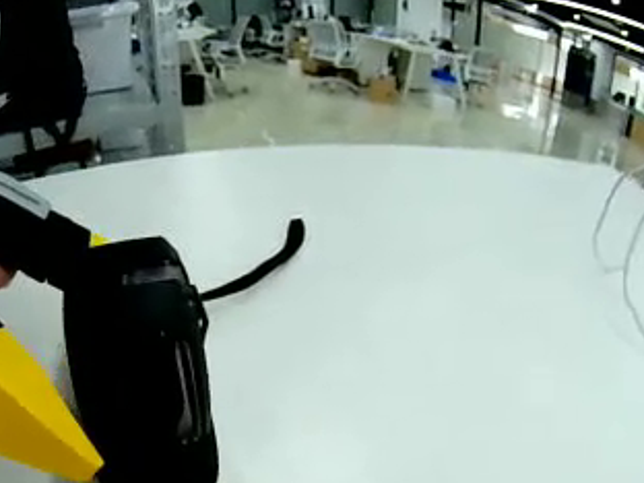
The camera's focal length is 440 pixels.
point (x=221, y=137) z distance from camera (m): 2.80
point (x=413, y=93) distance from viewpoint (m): 4.33
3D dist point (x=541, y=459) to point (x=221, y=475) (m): 0.16
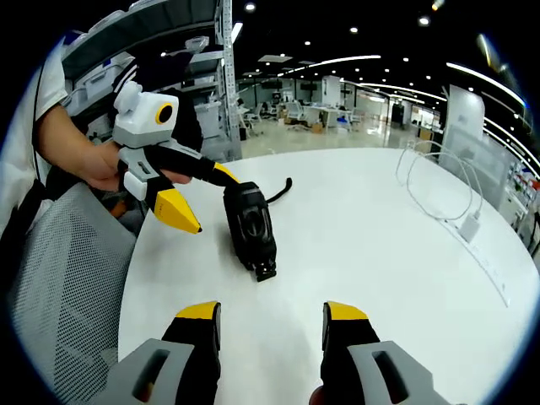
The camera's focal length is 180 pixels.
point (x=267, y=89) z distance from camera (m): 4.53
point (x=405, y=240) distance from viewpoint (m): 0.22
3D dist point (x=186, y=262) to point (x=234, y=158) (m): 0.88
